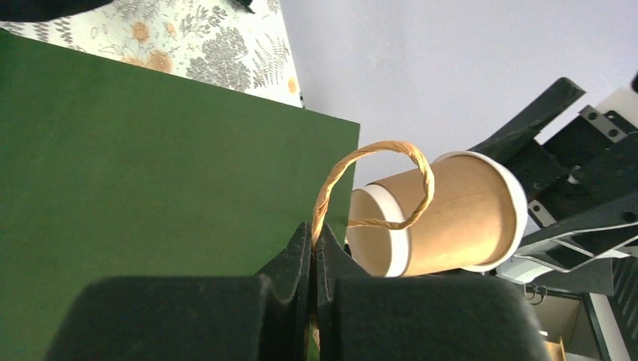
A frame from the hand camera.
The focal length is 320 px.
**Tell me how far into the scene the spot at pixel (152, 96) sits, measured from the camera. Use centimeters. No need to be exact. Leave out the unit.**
18

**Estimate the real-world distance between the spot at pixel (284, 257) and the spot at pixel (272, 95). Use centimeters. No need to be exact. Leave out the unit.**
56

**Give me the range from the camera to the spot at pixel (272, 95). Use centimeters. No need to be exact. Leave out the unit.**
62

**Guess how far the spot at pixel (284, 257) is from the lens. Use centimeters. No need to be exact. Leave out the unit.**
10

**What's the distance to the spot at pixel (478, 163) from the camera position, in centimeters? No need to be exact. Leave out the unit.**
22

